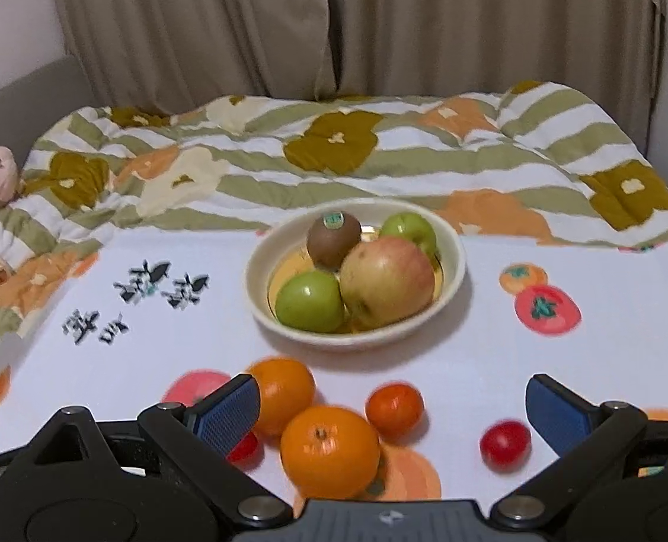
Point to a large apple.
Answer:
[388, 281]

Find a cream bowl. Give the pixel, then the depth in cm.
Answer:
(264, 319), 34.1 cm

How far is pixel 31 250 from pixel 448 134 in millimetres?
1066

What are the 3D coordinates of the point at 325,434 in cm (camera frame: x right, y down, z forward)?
(-0.7, 9.3, 24.0)

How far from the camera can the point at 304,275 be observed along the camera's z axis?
13.51 inches

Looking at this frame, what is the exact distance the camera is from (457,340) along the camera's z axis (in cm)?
33.8

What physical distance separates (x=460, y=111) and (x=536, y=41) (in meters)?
0.389

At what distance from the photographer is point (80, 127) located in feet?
4.110

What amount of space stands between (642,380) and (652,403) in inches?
0.88

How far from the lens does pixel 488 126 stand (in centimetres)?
108.7

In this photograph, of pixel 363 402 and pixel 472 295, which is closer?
pixel 363 402

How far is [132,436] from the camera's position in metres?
0.083

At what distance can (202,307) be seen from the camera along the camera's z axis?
1.371ft

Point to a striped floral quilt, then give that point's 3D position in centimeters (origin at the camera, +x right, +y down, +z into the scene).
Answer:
(325, 160), at (-2.3, -25.6, 100.7)

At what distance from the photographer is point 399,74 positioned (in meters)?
1.304

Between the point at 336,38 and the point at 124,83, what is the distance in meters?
0.911

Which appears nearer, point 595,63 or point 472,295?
point 472,295

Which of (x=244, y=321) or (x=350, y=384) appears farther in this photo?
(x=244, y=321)

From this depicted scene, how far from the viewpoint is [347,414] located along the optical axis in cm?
25.2

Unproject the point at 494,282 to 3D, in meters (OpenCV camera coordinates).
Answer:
(0.145, 0.010, 0.382)

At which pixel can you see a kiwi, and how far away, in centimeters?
(333,240), 40.8 centimeters
